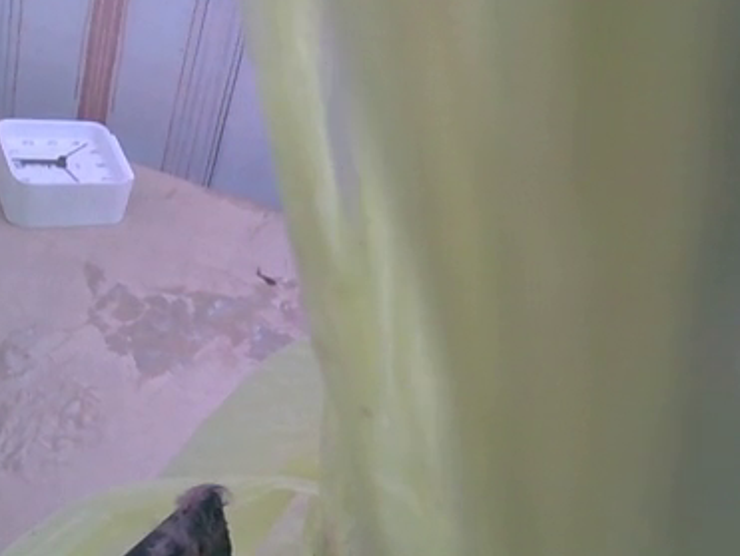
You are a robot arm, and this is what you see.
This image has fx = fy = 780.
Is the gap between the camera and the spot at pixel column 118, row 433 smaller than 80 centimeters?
yes
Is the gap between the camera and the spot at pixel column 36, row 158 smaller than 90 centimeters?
yes
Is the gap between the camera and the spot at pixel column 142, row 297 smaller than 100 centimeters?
yes
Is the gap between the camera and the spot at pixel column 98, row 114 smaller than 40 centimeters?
no
